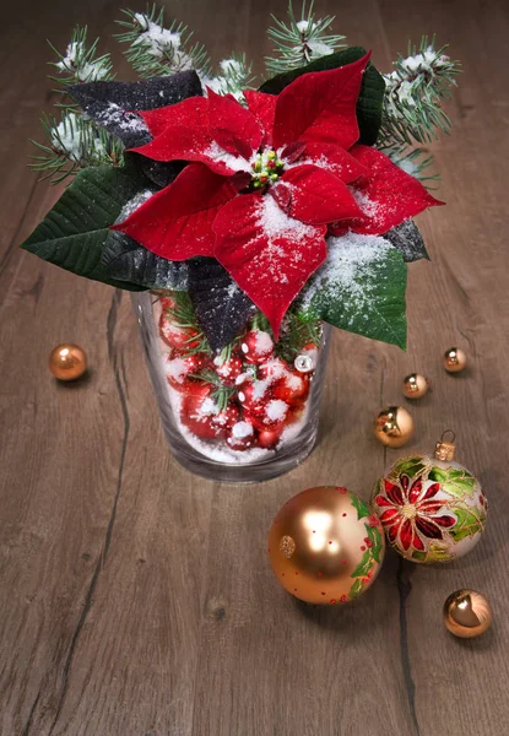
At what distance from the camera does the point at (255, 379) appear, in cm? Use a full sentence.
The depth of the point at (255, 379) is 96.0 centimeters.

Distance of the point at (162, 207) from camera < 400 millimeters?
no

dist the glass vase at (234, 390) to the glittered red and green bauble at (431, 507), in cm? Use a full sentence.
Measured in 3D, the distance from the glass vase at (234, 390) to the glittered red and green bauble at (431, 507) is 17.2 centimeters.

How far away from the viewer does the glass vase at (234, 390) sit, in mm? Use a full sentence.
The glass vase at (234, 390) is at a depth of 981 millimeters.

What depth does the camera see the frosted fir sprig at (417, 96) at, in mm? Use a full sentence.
The depth of the frosted fir sprig at (417, 96) is 908 millimeters.

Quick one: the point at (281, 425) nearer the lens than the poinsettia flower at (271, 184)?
no

